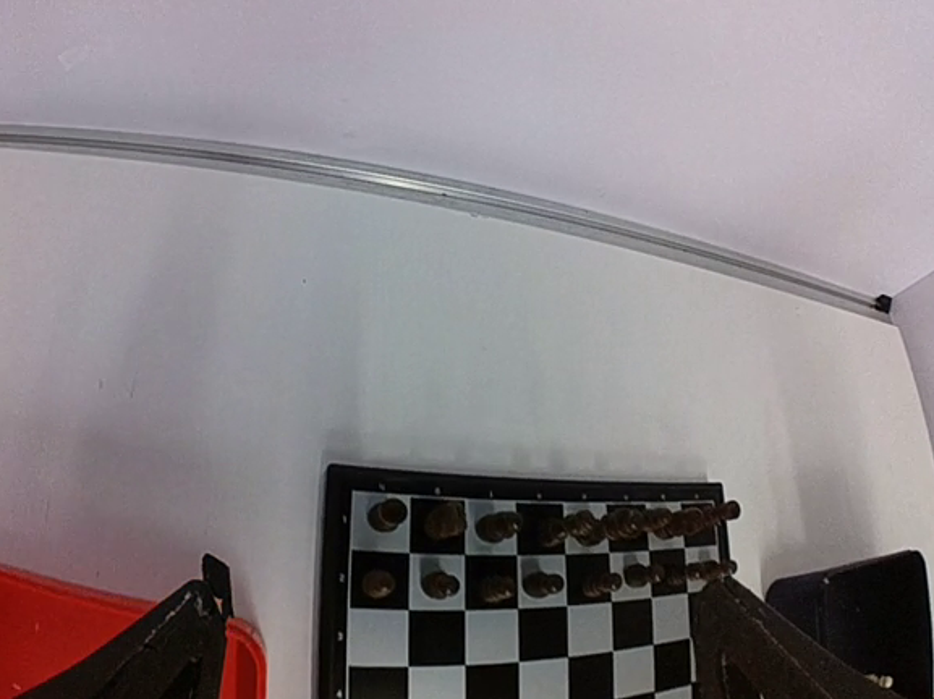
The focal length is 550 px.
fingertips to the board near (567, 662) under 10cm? no
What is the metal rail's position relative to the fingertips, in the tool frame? Move 14.4cm left, 3.8cm up and 36.3cm forward.
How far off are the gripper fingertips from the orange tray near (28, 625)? About 27.7cm straight-line.
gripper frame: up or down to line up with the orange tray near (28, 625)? Shift down.
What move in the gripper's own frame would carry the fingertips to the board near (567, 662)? Shift 6.2cm right, 20.3cm down and 10.9cm forward.
